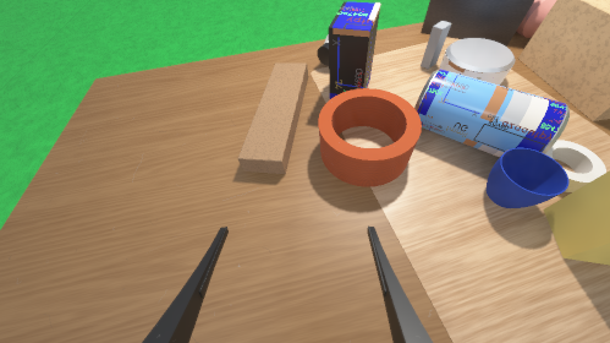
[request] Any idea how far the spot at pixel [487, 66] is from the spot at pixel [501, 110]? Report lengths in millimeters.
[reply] 119 mm
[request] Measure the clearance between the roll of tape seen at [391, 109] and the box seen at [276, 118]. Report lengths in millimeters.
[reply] 36 mm
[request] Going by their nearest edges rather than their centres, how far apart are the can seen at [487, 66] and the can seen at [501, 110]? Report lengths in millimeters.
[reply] 50 mm
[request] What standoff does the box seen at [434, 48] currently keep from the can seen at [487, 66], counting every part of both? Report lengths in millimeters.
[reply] 7 mm
